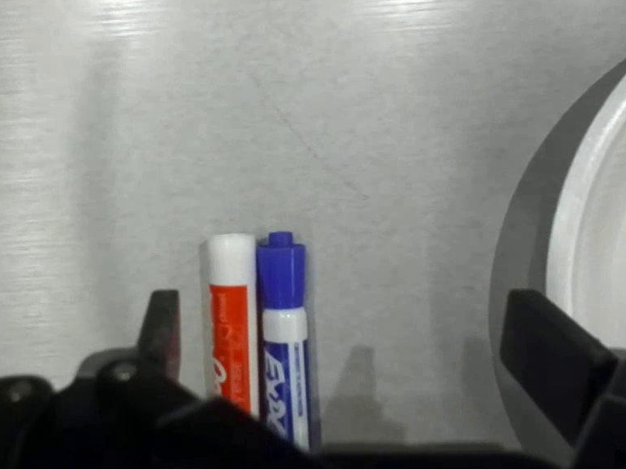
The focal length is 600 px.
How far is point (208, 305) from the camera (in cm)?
23.5
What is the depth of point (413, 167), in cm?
23.1
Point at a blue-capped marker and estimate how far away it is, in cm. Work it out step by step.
Location: (280, 255)
Endpoints: (263, 341), (307, 339)
Size in pixels = √((307 - 263)² + (341 - 339)²) = 44 px
Real size ≈ 1.6 cm
Distance = focal length · real size / size in pixels = 600 · 1.6 / 44 = 21.8 cm
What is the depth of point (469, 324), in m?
0.234
